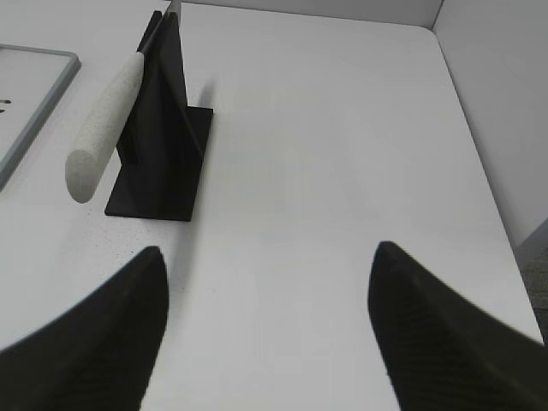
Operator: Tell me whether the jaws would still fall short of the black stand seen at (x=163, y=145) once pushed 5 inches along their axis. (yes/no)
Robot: Yes
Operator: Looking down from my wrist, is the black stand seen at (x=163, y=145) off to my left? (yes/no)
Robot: Yes
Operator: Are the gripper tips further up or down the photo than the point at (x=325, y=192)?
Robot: Down
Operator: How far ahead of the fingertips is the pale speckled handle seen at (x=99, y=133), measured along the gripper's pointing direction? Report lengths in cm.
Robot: 14.6 centimeters
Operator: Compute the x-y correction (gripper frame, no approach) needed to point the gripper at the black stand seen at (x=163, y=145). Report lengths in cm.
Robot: Left 9.3 centimeters; down 4.8 centimeters
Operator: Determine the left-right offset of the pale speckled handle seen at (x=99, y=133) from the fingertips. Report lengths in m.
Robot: Left 0.099 meters
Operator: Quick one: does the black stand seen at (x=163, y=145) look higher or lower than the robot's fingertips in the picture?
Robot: Higher
